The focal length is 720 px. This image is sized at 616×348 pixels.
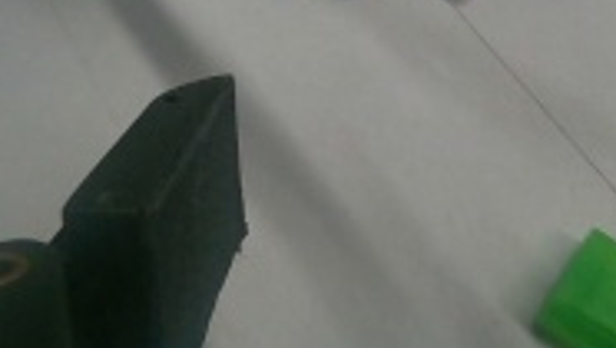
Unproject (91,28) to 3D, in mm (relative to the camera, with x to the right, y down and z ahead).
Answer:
(-58, -39, 196)

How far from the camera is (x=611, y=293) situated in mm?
145

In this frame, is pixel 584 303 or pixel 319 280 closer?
pixel 584 303

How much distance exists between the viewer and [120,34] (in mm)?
195

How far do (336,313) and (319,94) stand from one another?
5.5 centimetres

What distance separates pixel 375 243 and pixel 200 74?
0.064 metres

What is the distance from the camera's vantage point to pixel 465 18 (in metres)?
0.189

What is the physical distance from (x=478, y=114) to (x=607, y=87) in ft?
0.115

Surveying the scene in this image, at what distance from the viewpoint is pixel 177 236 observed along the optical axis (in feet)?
0.251

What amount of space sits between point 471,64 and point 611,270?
0.211ft

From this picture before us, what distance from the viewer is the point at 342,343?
6.28 inches

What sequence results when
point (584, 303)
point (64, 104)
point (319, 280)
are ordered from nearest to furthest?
1. point (584, 303)
2. point (319, 280)
3. point (64, 104)

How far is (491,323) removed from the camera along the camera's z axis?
0.519 ft

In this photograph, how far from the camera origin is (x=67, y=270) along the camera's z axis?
0.072 metres

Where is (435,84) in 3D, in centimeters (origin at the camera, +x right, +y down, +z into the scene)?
(3.3, -2.3, 18.2)

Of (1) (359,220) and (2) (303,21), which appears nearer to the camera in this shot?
(1) (359,220)

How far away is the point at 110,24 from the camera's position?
196 millimetres

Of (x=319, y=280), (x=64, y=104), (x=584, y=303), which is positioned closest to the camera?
(x=584, y=303)

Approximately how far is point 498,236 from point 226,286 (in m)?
0.062

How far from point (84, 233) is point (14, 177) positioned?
12.0 centimetres

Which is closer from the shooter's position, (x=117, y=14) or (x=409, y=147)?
(x=409, y=147)

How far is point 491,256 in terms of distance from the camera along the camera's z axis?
0.164m

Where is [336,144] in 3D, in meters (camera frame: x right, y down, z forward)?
(0.007, -0.008, 0.178)
